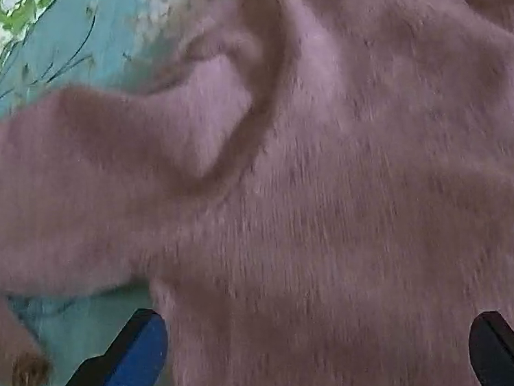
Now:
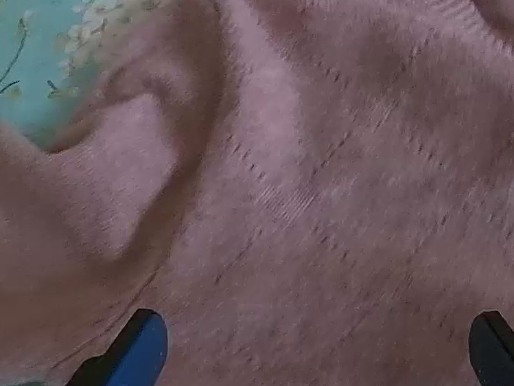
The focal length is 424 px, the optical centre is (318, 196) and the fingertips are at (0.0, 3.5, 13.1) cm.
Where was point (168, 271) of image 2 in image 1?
[253, 174]
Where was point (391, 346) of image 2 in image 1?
[424, 215]
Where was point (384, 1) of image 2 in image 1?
out of view
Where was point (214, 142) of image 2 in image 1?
[281, 84]
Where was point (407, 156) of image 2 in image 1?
[420, 91]
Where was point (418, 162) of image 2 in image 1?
[429, 95]
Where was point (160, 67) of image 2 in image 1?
[232, 35]
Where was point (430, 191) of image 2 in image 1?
[439, 114]
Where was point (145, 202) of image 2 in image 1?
[229, 128]
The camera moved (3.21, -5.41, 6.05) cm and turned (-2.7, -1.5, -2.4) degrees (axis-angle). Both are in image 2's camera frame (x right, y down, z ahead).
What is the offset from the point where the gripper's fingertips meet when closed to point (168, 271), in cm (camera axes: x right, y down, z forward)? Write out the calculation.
In image 1: (253, 174)
Lens distortion: small
With the camera's turn undone = (253, 174) rotated by (2.7, 1.5, 2.4) degrees = (265, 152)
Disparity in y = 152 - 271 = -119 px
Pixels from centre = 152 - 196 = -44 px
Depth = (focal length * move down - pixels from centre * move ahead) / disparity = (424 * (-5.41) - (-44) * 6.05) / (-119) = (-2293.84 - (-266.2)) / (-119) = -2027.64 / (-119) = 17.0 cm
Right of the camera ~ -6.4 cm
Down from the camera ~ 3.2 cm
From the fingertips = (right, down, depth) - fingertips = (-6.4, 3.2, 17.0) - (0.0, 3.5, 13.1) = (-6.4, -0.3, 3.9) cm
Between the fingers? no
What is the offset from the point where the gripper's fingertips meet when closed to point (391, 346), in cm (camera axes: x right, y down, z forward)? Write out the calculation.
In image 1: (424, 215)
Lens distortion: small
With the camera's turn undone = (424, 215) rotated by (2.7, 1.5, 2.4) degrees = (435, 200)
Disparity in y = 200 - 346 = -146 px
Pixels from centre = 200 - 196 = 4 px
Depth = (focal length * move down - pixels from centre * move ahead) / disparity = (424 * (-5.41) - 4 * 6.05) / (-146) = (-2293.84 - 24.2) / (-146) = -2318.04 / (-146) = 15.9 cm
Right of the camera ~ 2.9 cm
Down from the camera ~ 5.9 cm
From the fingertips = (right, down, depth) - fingertips = (2.9, 5.9, 15.9) - (0.0, 3.5, 13.1) = (2.9, 2.4, 2.8) cm
Between the fingers? no
